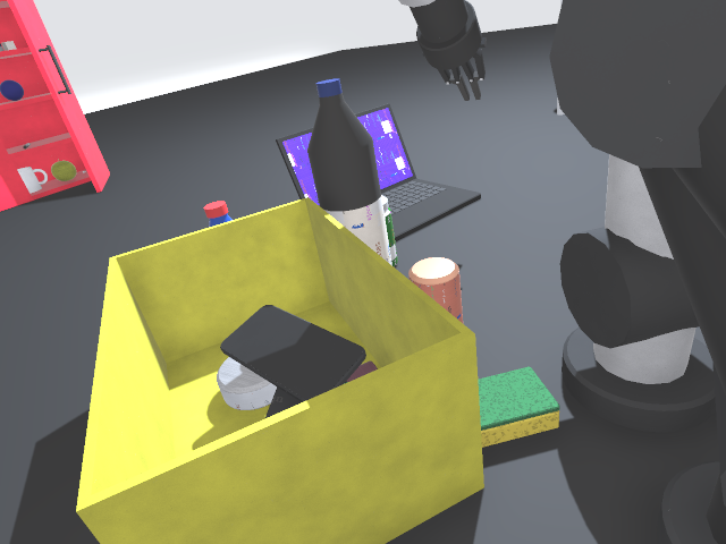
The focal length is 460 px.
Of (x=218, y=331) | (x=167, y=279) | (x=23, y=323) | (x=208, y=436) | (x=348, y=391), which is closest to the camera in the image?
(x=348, y=391)

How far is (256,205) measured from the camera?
117.2 centimetres

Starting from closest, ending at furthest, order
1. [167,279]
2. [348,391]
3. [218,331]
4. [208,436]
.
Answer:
[348,391]
[208,436]
[167,279]
[218,331]

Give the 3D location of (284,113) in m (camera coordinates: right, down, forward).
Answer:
(-0.403, -0.808, 2.359)

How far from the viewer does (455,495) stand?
39.2 centimetres

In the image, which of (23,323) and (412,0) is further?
(23,323)

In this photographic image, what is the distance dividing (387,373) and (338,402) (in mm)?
37

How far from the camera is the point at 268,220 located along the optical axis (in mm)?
620

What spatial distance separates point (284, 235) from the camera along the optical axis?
0.638 metres

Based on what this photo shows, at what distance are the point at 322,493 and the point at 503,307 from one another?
391 millimetres

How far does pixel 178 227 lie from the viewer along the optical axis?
112.8 cm

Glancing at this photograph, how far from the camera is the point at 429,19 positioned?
21.92 inches

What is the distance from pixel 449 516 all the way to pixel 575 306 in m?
0.227

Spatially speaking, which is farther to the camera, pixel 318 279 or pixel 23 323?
pixel 23 323

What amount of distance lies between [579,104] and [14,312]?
1.017 metres

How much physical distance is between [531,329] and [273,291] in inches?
13.91

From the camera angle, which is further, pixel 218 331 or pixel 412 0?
pixel 218 331

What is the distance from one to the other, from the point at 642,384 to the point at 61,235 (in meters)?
1.341

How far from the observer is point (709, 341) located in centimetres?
24.8

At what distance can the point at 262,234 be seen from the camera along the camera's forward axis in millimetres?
625

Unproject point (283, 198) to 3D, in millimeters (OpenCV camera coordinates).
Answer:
(-205, -188, 1185)

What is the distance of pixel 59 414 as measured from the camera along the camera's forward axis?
588 millimetres

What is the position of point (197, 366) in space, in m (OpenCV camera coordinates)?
(-0.222, 0.128, 0.622)
